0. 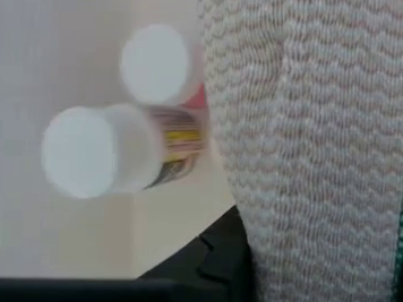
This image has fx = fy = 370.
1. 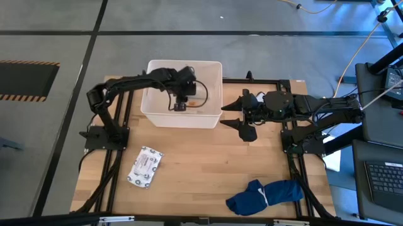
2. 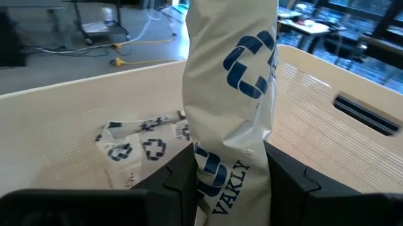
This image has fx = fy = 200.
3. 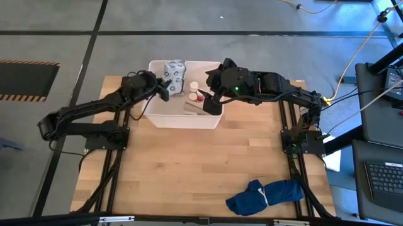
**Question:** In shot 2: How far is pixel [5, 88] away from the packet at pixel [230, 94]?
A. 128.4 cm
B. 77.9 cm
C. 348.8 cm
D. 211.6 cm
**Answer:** D

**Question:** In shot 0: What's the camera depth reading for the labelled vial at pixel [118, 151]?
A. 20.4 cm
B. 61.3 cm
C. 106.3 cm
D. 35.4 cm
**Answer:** A

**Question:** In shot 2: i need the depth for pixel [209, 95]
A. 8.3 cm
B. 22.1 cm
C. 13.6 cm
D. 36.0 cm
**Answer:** A

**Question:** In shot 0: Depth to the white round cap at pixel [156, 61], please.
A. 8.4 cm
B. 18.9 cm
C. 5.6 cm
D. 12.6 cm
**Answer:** B

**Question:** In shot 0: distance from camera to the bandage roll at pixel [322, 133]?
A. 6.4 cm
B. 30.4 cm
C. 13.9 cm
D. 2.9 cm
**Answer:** A

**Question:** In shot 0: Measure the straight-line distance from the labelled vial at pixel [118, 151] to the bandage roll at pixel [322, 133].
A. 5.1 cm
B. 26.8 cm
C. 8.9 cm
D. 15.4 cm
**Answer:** D

